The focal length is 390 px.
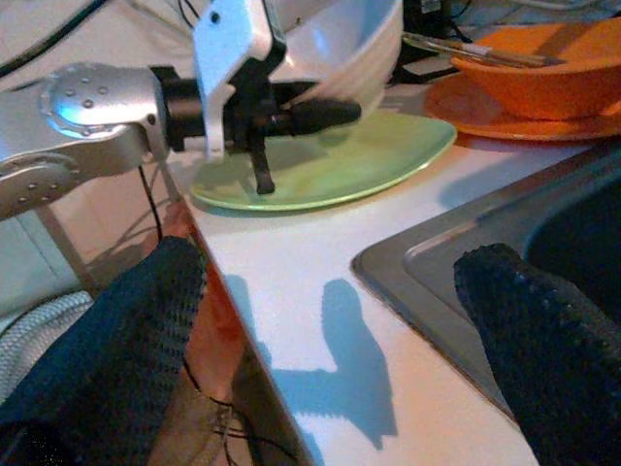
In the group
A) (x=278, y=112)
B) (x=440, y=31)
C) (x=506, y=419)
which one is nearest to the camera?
(x=506, y=419)

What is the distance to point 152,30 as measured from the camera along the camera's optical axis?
2.359 ft

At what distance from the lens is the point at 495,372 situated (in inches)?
3.30

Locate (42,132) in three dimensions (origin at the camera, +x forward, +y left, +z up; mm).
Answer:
(215, 146, 52)

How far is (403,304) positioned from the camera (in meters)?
0.186

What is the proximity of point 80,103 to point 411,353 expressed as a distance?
22.3cm

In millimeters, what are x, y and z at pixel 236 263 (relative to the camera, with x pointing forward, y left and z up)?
(254, 45, -25)

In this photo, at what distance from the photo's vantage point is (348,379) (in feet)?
0.543

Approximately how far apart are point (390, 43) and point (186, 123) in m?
0.148

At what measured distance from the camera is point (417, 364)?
0.164m

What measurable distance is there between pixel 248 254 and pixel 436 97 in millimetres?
278

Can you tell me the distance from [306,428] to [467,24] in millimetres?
680

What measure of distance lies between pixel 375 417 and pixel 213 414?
882 mm

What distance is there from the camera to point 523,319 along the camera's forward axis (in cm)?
7.4

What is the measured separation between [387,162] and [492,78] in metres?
0.109

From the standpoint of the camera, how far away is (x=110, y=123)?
8.77 inches

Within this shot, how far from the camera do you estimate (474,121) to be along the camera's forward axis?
1.163 ft

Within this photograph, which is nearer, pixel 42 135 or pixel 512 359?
pixel 512 359

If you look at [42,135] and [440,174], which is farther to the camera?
[440,174]

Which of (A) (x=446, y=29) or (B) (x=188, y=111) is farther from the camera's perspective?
(A) (x=446, y=29)

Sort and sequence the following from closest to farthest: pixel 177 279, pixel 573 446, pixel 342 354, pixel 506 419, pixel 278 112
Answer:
pixel 573 446
pixel 177 279
pixel 506 419
pixel 342 354
pixel 278 112

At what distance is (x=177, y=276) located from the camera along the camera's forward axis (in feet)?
0.272

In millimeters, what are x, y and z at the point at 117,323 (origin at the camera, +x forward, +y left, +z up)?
(64, 31, -16)
